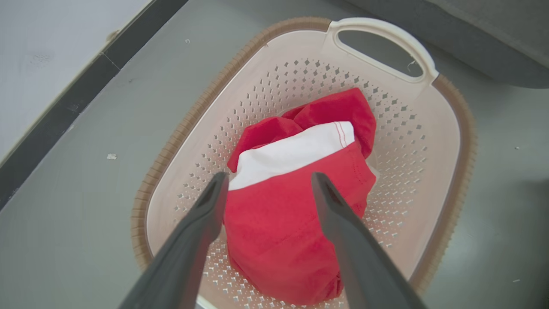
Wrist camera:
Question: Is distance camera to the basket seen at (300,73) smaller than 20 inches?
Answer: Yes.

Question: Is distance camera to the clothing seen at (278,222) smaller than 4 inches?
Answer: No.

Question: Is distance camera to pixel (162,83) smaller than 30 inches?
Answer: Yes.

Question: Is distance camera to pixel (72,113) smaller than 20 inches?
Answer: Yes.

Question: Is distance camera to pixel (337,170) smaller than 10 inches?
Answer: Yes.

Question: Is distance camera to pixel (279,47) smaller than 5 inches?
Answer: No.

